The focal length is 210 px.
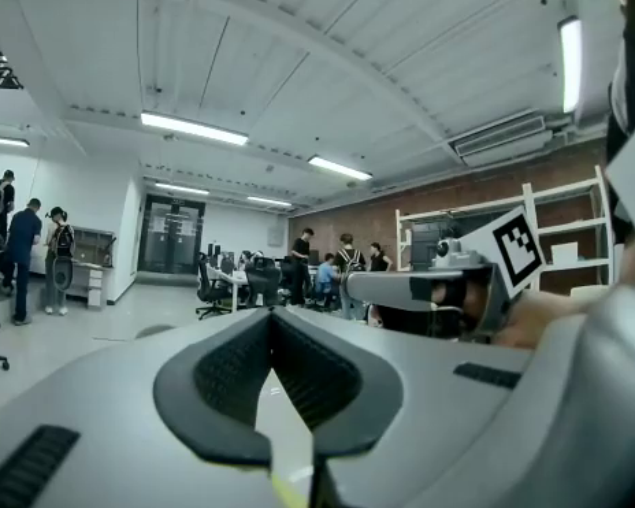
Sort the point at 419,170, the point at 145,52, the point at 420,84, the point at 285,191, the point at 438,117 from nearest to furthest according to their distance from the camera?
the point at 145,52
the point at 420,84
the point at 438,117
the point at 419,170
the point at 285,191

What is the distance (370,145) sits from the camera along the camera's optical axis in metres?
2.85

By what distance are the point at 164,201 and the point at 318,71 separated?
451.7 cm

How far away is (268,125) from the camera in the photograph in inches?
87.94

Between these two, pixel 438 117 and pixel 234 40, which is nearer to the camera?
pixel 234 40

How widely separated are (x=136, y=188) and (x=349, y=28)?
4.49 meters

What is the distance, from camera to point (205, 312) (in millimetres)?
3174

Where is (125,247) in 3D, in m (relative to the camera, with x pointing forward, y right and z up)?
(2.864, -3.576, -0.043)

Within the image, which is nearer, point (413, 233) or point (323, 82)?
point (323, 82)

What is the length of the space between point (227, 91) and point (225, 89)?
33mm

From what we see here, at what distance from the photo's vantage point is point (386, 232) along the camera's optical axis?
172.43 inches

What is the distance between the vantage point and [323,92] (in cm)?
171.6

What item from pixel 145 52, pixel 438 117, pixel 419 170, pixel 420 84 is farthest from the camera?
pixel 419 170

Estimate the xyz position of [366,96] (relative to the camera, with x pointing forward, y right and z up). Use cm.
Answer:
(179.4, 59.3, 159.9)

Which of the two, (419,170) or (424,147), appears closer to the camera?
(424,147)

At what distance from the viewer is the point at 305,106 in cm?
191.7

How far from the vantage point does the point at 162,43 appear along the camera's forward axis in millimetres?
781

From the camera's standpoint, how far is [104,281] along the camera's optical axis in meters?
2.27

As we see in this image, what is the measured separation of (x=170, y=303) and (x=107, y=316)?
1366 mm

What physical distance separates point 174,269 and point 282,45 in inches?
197.38

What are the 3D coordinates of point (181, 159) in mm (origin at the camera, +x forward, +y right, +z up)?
(2945, -2461, 1684)

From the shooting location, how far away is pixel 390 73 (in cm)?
146.6

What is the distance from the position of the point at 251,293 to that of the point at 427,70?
3.27 metres
